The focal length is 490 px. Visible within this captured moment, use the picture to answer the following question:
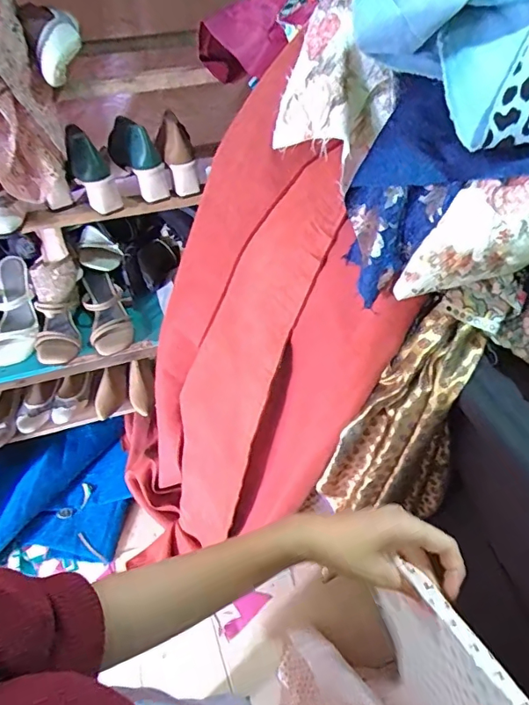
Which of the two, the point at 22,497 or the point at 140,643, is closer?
the point at 140,643

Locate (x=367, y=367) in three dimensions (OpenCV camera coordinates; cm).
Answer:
(15.1, 2.2, 71.7)

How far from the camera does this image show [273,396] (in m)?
0.806

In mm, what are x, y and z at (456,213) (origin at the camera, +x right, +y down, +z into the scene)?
(214, -156, 547)

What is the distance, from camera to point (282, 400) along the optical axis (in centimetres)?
80.6

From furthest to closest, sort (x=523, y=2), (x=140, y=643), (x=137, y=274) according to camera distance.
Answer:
(x=137, y=274), (x=523, y=2), (x=140, y=643)

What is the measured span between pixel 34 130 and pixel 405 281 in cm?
57.1

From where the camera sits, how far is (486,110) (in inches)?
19.97

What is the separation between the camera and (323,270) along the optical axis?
670mm

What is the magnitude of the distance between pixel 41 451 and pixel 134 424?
27.6 centimetres

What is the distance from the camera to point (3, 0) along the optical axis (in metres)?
0.695

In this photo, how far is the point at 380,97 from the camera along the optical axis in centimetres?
57.1

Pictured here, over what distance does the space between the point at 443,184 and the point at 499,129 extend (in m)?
0.076

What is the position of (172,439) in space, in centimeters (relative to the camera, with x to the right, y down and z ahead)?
(-21.7, 20.7, 116.1)

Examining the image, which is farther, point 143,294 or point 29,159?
point 143,294

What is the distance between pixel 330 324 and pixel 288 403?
0.544ft

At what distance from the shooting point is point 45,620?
320 mm

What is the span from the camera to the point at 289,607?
1.185 meters

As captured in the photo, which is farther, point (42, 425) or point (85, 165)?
point (42, 425)

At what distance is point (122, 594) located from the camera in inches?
15.65

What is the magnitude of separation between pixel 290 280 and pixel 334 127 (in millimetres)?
207

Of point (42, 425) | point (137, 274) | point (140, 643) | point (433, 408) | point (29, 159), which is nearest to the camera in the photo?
point (140, 643)

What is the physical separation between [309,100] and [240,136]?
137mm
